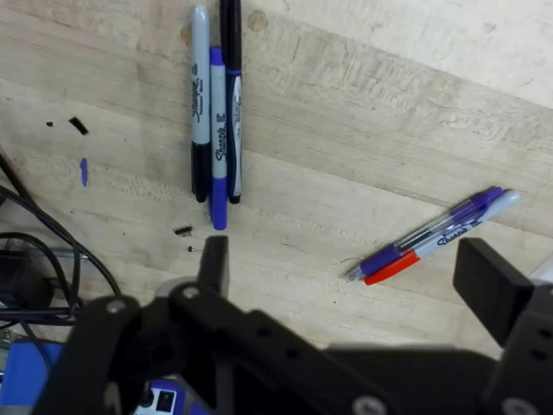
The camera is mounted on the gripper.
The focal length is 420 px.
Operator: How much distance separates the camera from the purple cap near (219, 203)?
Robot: The estimated depth of the purple cap near (219, 203) from the camera is 12.4 in.
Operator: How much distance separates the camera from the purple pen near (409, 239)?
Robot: The estimated depth of the purple pen near (409, 239) from the camera is 13.6 in.
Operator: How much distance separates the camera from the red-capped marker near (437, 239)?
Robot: The estimated depth of the red-capped marker near (437, 239) from the camera is 13.2 in.
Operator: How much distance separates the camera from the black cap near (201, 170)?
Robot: The estimated depth of the black cap near (201, 170) from the camera is 11.7 in.
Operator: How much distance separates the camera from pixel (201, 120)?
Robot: The estimated depth of pixel (201, 120) from the camera is 10.8 in.
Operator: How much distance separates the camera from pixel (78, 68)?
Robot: The estimated depth of pixel (78, 68) from the camera is 10.5 in.
